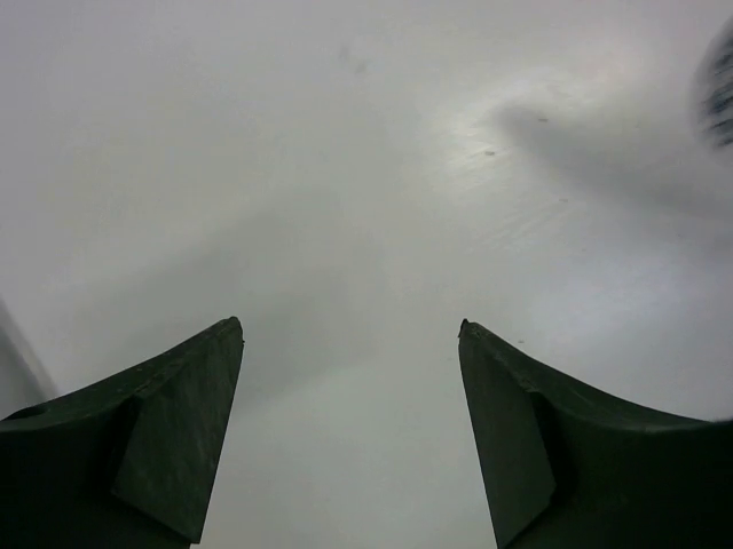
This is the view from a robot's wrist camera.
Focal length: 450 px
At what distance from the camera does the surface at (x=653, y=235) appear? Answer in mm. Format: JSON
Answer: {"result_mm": 355}
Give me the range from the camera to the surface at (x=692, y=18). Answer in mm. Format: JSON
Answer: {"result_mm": 323}
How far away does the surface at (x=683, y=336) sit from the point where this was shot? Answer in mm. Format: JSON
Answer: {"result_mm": 370}
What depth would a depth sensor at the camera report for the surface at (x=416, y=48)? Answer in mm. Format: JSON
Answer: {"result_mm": 330}
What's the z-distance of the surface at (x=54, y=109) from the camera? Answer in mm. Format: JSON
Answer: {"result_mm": 342}
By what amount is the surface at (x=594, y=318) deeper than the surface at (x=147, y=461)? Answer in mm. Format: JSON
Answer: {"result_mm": 283}
